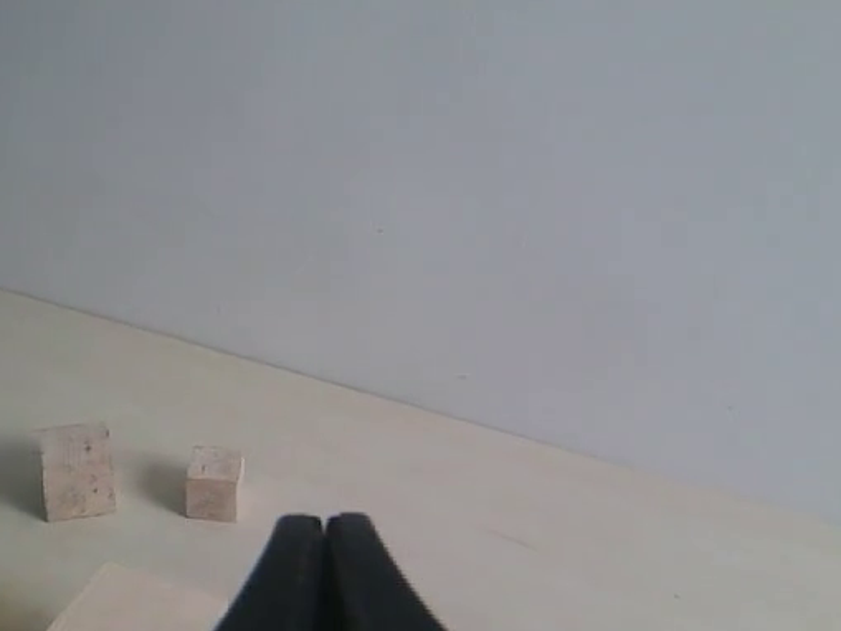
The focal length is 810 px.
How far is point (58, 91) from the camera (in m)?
0.79
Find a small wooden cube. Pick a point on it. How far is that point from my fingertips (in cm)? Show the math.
Where the fingertips would meet: pixel (325, 576), depth ≈ 12.0 cm
Small wooden cube: pixel (76, 453), depth ≈ 60.0 cm
Ahead = object depth - fingertip depth = 60.0 - 12.0 = 48.0 cm
Right of the fingertips ≈ -17.6 cm
Down from the fingertips ≈ 4.4 cm
Total distance = √(ahead² + right² + down²) = √(48.0² + (-17.6)² + 4.4²) = 51.3 cm
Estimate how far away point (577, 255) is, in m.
0.66
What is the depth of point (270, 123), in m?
0.71
